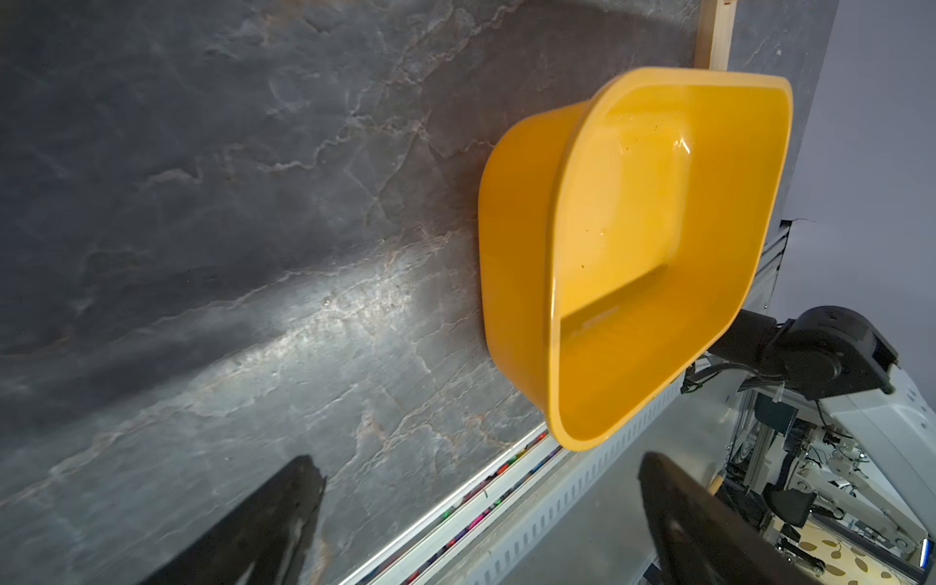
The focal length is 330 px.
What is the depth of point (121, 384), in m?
0.105
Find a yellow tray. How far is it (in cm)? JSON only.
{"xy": [629, 185], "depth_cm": 23.9}
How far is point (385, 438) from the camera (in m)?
0.173
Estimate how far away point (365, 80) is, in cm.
12.3
